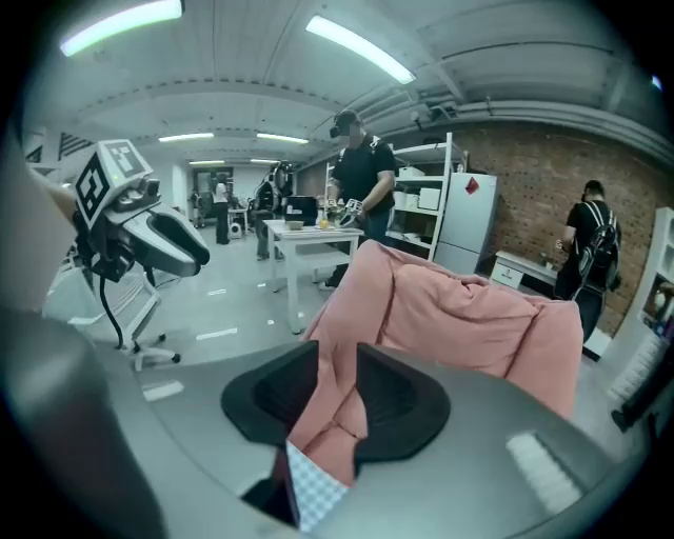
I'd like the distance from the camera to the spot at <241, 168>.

About 459.8 cm from the camera.

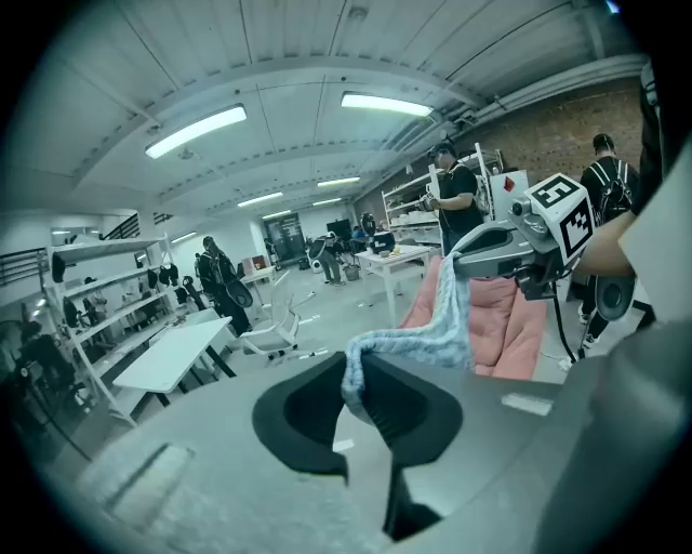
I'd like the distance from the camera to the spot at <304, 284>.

About 433.6 cm from the camera.

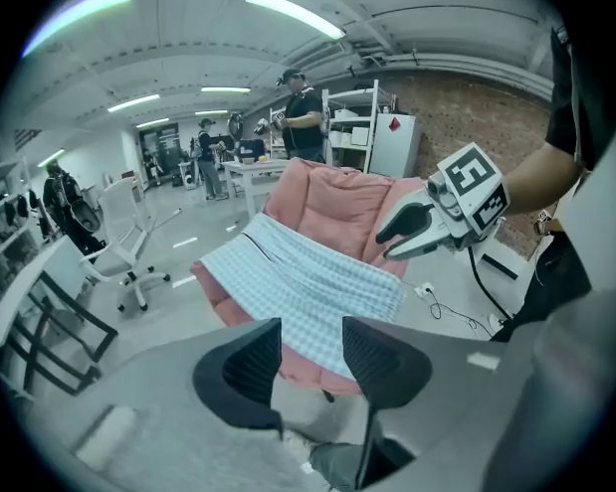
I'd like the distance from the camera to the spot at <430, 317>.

About 91.5 cm from the camera.

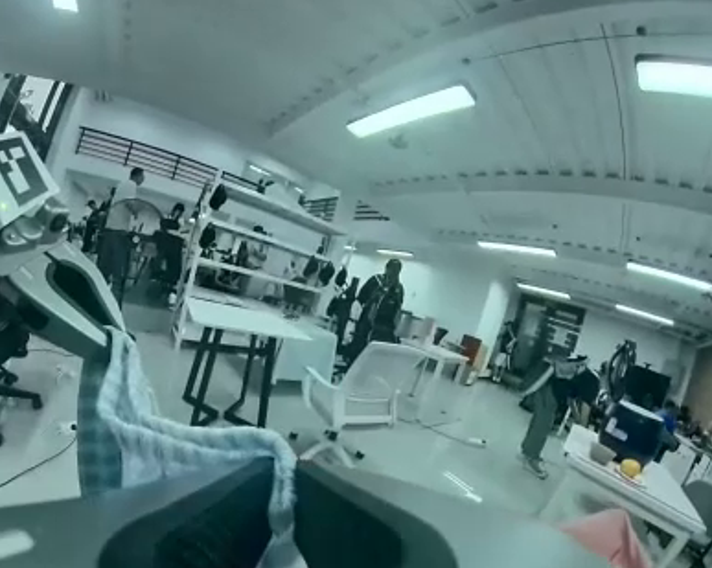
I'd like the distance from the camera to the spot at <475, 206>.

About 410.0 cm from the camera.

